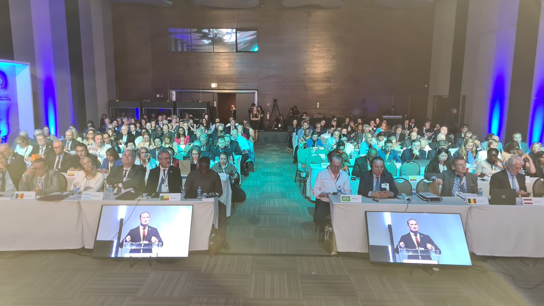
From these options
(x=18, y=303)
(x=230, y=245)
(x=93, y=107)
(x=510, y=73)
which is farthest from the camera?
(x=93, y=107)

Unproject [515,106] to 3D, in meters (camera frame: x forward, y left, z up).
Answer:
(10.75, -7.44, 1.41)

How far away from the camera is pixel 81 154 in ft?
19.9

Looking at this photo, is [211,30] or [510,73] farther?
[211,30]

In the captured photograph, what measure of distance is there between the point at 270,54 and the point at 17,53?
10.7m

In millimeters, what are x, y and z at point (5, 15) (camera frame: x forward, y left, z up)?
(9508, 7207, 3723)

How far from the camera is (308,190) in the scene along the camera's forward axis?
6.99 meters

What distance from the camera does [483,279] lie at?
409 centimetres

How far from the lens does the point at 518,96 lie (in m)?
10.7

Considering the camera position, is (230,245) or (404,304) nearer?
(404,304)

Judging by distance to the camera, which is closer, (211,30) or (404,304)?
(404,304)

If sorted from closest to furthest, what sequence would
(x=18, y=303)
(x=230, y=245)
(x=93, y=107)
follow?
(x=18, y=303)
(x=230, y=245)
(x=93, y=107)

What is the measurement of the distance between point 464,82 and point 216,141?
37.1 ft

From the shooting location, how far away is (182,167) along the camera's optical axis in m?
6.76

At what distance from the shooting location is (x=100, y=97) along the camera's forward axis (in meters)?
15.8

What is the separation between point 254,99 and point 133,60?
6.29m

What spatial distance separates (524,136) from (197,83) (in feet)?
45.2

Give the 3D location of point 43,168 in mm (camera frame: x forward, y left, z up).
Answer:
(4867, 3156, -213)

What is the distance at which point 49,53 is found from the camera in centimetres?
1205

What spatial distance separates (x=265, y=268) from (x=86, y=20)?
47.3 feet

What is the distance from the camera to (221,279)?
4.09m

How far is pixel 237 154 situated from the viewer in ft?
26.6

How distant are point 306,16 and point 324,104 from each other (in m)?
4.42
